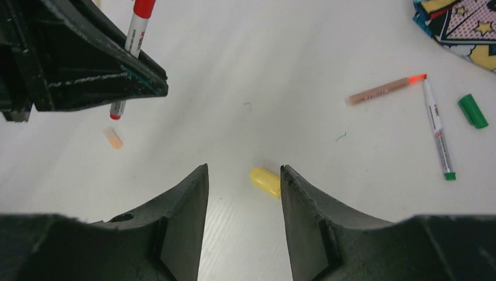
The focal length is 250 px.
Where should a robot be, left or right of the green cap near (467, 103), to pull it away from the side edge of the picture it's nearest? Left.
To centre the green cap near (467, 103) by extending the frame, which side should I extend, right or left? Right.
